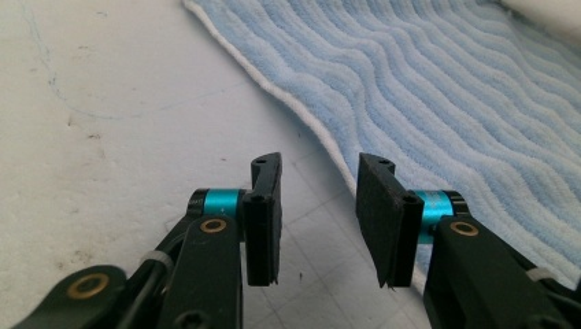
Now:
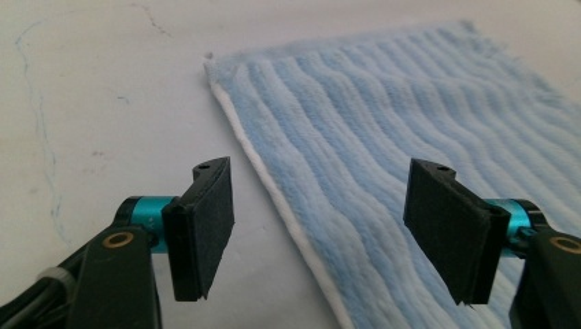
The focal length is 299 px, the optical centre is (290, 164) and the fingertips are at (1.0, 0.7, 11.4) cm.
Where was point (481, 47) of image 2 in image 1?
out of view
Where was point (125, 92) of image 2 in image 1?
[103, 8]
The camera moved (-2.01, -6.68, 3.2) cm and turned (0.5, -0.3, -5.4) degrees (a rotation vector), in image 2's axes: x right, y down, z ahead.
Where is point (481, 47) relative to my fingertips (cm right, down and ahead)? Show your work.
Same point in image 1: out of view, so can't triangulate
Depth by eye ~ 26.9 cm
Right of the camera ~ 17.4 cm
Down from the camera ~ -10.7 cm
Offset = (right, down, depth) - fingertips = (17.4, -10.7, 26.9) - (1.0, 0.7, 11.4) = (16.4, -11.4, 15.5) cm
Between the fingers? no
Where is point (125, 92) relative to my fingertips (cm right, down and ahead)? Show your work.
Same point in image 1: (103, 8)
Lens distortion: small
Corrected for the turn = (103, 8) rotated by (-0.5, 0.3, 5.4) degrees = (121, -5)
Disparity in y = -5 - 92 = -97 px
Pixels from centre = -5 - 164 = -169 px
Depth = (focal length * move down - pixels from centre * move ahead) / disparity = (299 * (-6.68) - (-169) * 3.2) / (-97) = (-1997.32 - (-540.8)) / (-97) = -1456.52 / (-97) = 15.0 cm
Right of the camera = (x - centre x) * depth / focal length = (125 - 290) * 15.0 / 299 = -8.3 cm
Down from the camera = (y - centre y) * depth / focal length = (92 - 164) * 15.0 / 299 = -3.6 cm
Offset = (right, down, depth) - fingertips = (-8.3, -3.6, 15.0) - (1.0, 0.7, 11.4) = (-9.3, -4.3, 3.6) cm
Between the fingers? no
